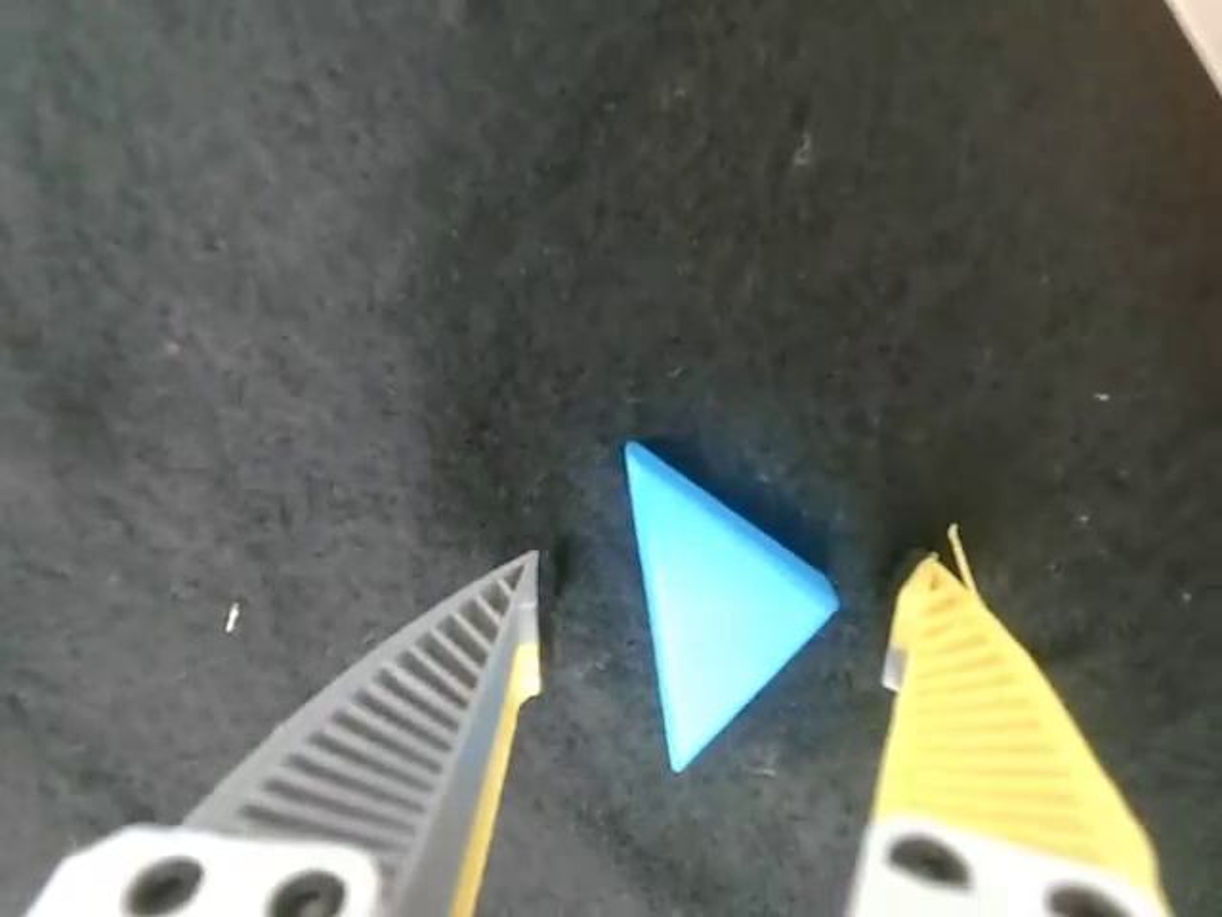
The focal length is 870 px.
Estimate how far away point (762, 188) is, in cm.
9.9
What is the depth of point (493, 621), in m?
0.108
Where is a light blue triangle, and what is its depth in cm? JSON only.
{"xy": [720, 608], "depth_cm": 11.3}
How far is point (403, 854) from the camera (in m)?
0.076
